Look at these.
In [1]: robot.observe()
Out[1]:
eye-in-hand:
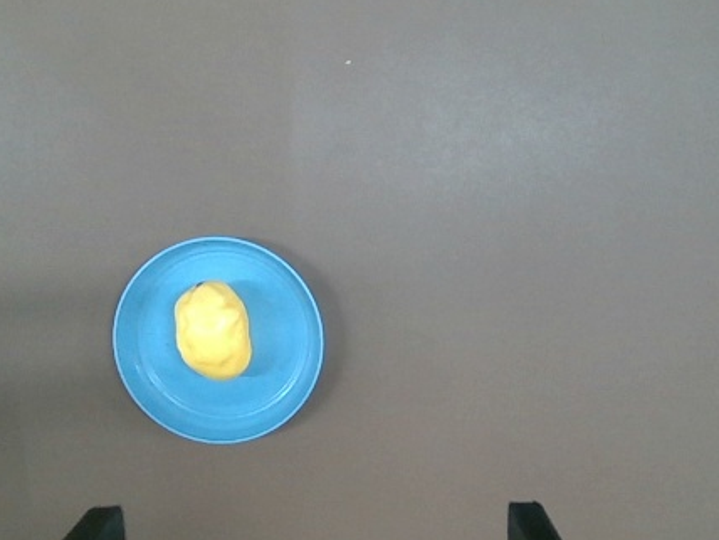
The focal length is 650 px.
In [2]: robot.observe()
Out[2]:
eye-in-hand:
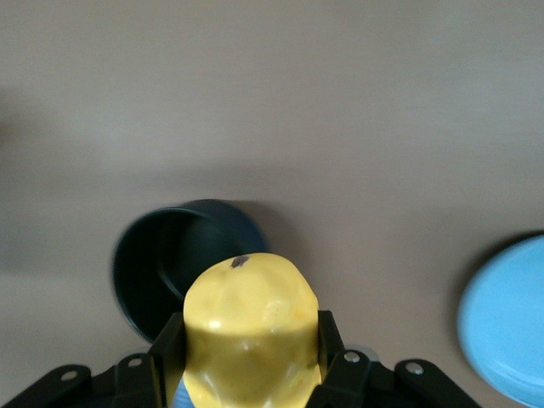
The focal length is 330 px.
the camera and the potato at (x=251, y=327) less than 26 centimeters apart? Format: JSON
{"answer": true}
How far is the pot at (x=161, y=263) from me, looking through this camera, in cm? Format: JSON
{"answer_cm": 42.5}
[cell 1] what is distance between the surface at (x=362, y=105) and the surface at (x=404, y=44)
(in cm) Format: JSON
{"answer_cm": 6.7}
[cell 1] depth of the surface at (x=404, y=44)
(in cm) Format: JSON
{"answer_cm": 59.8}
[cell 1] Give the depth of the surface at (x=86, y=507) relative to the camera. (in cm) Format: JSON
{"answer_cm": 65.0}
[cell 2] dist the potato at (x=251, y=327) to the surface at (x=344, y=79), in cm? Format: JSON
{"answer_cm": 29.8}
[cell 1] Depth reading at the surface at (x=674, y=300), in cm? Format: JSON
{"answer_cm": 62.4}
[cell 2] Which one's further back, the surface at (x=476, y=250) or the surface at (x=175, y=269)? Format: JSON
{"answer": "surface at (x=175, y=269)"}
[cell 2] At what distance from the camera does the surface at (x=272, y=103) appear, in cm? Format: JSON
{"answer_cm": 37.1}
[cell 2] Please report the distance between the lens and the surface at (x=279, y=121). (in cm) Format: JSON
{"answer_cm": 37.2}
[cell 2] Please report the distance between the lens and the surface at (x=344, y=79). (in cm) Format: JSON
{"answer_cm": 35.0}
